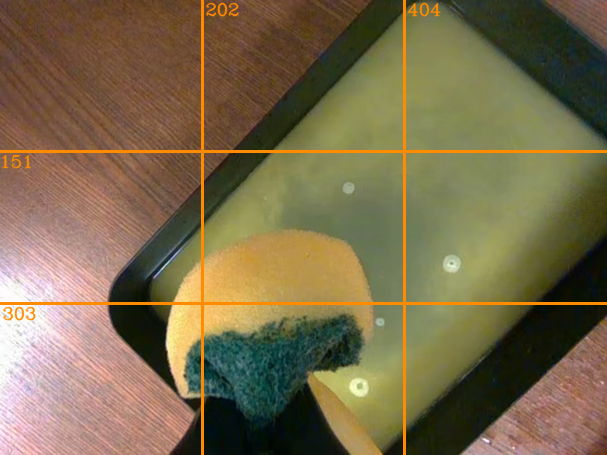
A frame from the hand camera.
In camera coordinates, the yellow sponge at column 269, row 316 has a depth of 7 centimeters.
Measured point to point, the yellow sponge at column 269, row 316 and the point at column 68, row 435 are 27 centimeters apart.
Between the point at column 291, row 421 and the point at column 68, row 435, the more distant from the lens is the point at column 68, row 435.
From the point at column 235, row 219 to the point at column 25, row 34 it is 19 centimeters.
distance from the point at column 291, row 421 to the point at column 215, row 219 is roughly 20 centimeters
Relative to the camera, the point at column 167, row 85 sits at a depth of 26 centimeters.
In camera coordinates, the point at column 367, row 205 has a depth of 25 centimeters.
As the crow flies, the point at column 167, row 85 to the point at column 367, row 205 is 15 centimeters.
